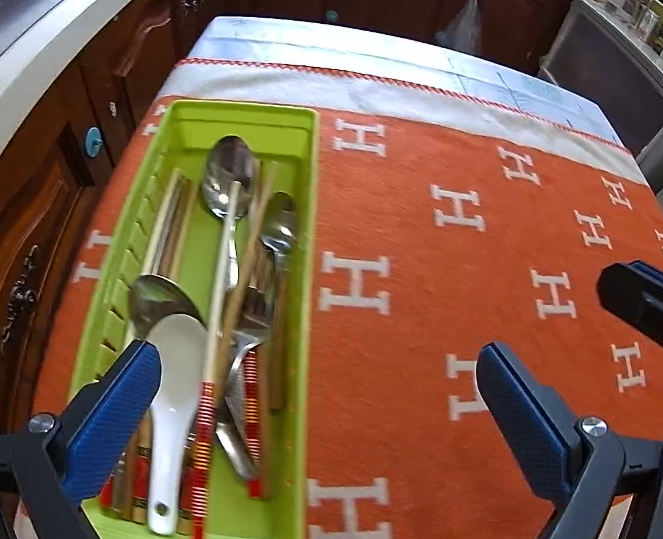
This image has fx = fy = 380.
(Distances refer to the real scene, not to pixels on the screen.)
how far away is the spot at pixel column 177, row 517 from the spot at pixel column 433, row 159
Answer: 340 millimeters.
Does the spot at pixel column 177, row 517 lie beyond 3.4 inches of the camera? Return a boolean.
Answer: True
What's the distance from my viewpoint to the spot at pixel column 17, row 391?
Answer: 248 millimeters.
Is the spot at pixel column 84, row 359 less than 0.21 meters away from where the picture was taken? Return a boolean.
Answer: True
